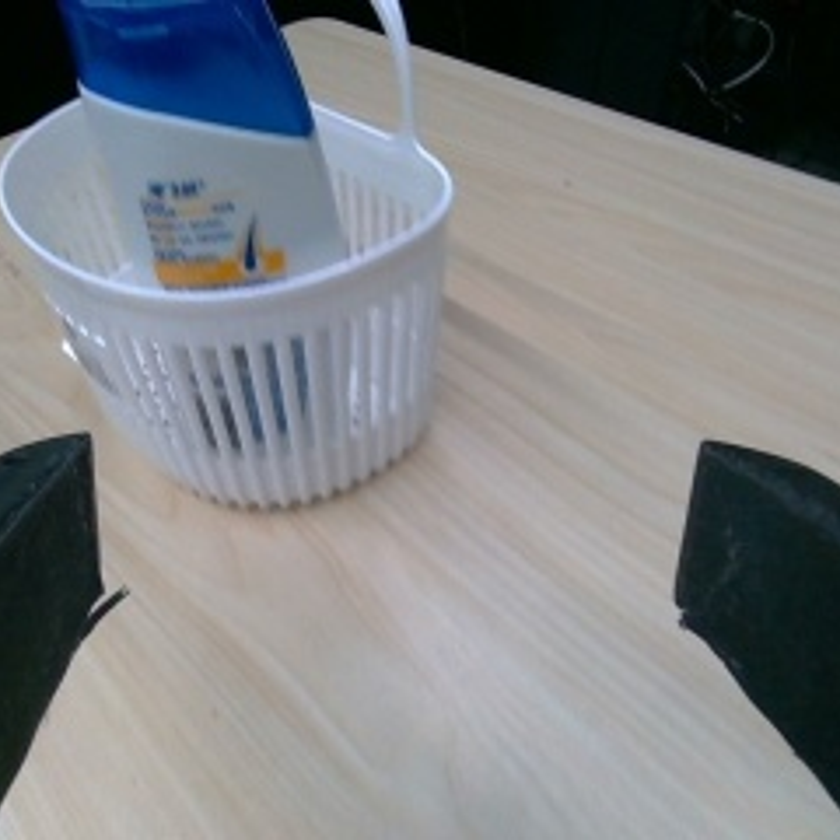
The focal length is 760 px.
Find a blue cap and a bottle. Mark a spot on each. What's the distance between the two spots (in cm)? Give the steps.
Blue cap: pixel (187, 61), depth ≈ 16.6 cm
Bottle: pixel (197, 117), depth ≈ 17.4 cm
Gap across the image ≈ 0.9 cm
Depth gap = 17.4 − 16.6 = 0.8 cm
Total distance = √(gap across the image² + depth gap²) = √(0.9² + 0.8²) = 1.2 cm
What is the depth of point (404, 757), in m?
0.212
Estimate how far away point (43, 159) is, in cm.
27.6
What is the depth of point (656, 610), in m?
0.235
